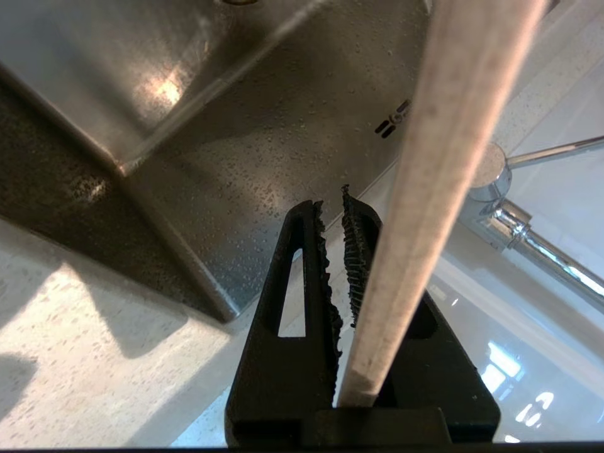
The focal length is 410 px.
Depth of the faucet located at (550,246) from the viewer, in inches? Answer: 14.7
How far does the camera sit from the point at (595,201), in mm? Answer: 442
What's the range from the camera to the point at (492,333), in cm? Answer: 40.7
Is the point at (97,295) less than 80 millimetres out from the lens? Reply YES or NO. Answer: NO
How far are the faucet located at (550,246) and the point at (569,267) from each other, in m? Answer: 0.024
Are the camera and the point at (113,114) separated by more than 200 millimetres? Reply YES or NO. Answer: YES
